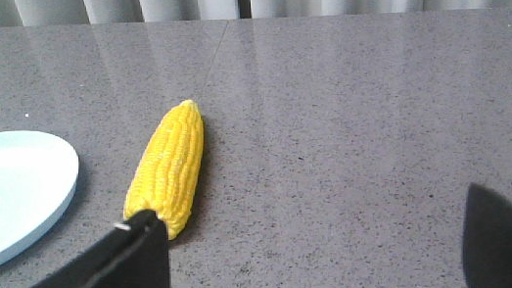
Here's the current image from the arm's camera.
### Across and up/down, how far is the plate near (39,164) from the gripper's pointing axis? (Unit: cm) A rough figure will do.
26 cm left, 14 cm down

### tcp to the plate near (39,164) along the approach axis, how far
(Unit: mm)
Approximately 316 mm

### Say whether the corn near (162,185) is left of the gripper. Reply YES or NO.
YES

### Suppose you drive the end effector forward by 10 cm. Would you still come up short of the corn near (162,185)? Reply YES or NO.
YES

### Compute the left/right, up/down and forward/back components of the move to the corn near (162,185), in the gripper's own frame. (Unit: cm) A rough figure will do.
12 cm left, 11 cm down, 23 cm forward

